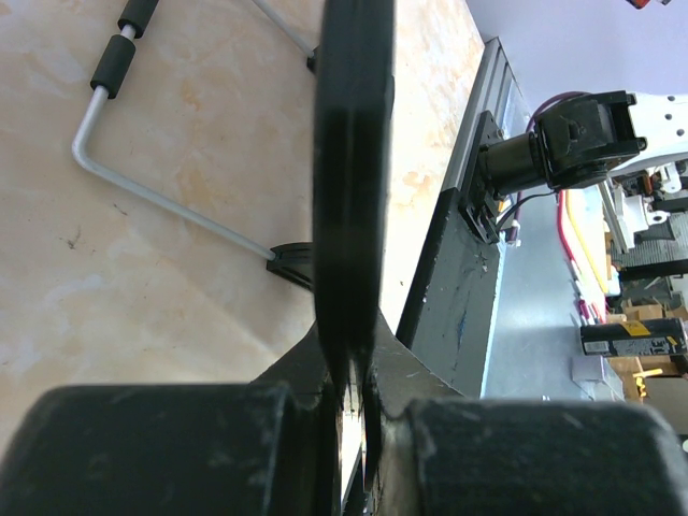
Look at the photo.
1. How far is the surface at (278, 138) from me, looking through this camera?
Approximately 9.9 inches
2. How far is the surface at (284, 165) from me, looking through this camera?
Approximately 10.0 inches
3. How far is the surface at (6, 154) from me, looking through this camera?
Approximately 5.8 inches
